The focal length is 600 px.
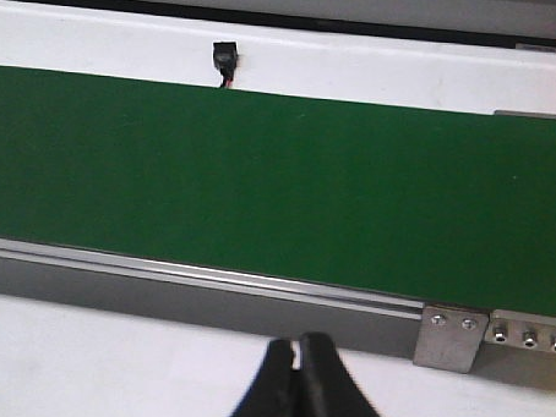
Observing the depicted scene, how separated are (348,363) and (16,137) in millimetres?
265

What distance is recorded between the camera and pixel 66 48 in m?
0.59

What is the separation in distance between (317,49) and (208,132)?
0.20 meters

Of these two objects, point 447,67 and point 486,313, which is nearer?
point 486,313

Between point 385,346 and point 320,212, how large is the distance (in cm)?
9.2

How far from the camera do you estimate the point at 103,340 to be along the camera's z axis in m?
0.39

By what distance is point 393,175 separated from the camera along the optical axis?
367 mm

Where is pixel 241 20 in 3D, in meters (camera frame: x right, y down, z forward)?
(-0.035, -0.184, 0.596)

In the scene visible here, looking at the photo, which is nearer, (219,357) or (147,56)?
(219,357)

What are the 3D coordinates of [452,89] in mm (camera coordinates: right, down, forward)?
(149, -101, 514)

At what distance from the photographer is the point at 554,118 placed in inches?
15.23

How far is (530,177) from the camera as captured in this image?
1.176ft

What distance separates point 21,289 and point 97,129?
0.385ft

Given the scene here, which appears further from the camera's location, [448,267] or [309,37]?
[309,37]

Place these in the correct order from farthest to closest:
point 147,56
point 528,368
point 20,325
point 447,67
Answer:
point 147,56, point 447,67, point 20,325, point 528,368

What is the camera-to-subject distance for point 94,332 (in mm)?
394

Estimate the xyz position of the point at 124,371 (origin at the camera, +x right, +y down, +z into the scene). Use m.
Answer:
(-0.095, 0.101, 0.375)

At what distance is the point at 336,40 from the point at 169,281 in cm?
32.1

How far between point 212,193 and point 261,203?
3.2cm

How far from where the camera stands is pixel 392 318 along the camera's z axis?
32.8 cm

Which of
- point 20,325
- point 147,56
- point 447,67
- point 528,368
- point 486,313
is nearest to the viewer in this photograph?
point 486,313

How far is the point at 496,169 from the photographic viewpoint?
36.4cm

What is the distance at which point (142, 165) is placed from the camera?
388 mm
